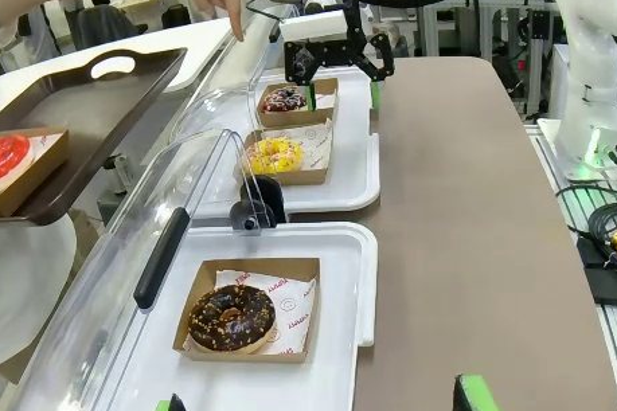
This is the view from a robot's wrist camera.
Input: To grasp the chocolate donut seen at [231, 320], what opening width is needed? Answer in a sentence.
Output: To grasp the chocolate donut seen at [231, 320], the gripper must open about 91 millimetres.
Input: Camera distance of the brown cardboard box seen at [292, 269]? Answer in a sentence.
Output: Seen from the camera, the brown cardboard box seen at [292, 269] lies at a depth of 557 millimetres.
